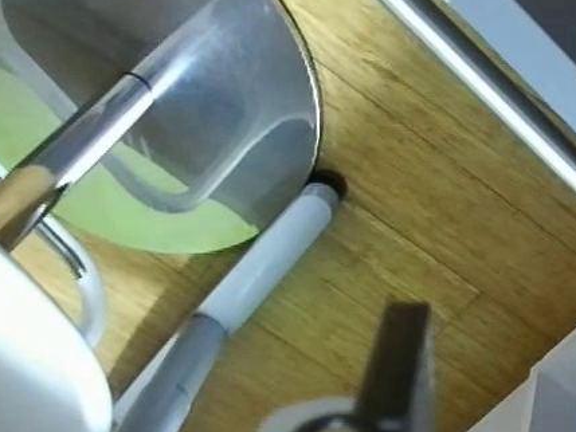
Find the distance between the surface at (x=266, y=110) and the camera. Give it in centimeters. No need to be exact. 127
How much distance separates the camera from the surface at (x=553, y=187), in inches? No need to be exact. 47
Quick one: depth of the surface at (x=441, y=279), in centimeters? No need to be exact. 132
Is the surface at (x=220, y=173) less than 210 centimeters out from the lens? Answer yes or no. yes
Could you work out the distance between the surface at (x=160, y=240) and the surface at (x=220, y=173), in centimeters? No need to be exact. 15
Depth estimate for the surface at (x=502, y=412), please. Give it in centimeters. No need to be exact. 122
